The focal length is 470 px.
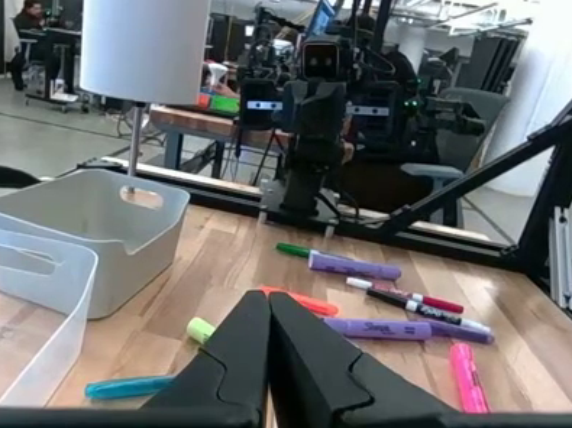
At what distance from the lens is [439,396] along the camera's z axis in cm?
39.9

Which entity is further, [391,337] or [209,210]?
[209,210]

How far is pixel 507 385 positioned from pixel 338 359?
17.03 inches

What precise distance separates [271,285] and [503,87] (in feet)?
13.840

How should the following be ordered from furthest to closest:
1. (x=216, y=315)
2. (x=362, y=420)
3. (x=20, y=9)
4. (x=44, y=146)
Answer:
1. (x=20, y=9)
2. (x=44, y=146)
3. (x=216, y=315)
4. (x=362, y=420)

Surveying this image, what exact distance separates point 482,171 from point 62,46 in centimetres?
457.9

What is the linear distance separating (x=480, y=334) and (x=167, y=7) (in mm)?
490

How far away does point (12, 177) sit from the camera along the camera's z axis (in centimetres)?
59.1

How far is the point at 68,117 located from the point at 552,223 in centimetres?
451.0

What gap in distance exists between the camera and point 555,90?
414.9 cm

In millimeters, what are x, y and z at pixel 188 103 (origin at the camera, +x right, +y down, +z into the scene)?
(-122, -138, 582)

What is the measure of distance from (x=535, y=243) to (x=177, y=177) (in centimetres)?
58.5

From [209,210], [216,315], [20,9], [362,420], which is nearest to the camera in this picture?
[362,420]

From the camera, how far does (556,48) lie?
4.106 meters

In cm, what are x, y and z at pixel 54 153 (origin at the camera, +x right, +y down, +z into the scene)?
(-187.3, -48.9, 362.1)

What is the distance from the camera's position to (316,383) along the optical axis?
0.223 ft

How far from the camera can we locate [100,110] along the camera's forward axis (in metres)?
4.645

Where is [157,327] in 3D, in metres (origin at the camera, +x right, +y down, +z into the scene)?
(-0.115, 0.101, 0.404)

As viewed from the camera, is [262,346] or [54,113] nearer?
[262,346]

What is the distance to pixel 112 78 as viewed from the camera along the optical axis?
53.7cm

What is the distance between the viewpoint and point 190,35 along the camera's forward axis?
55.2cm

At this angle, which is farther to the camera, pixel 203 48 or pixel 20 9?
pixel 20 9

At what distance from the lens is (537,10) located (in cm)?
410.3
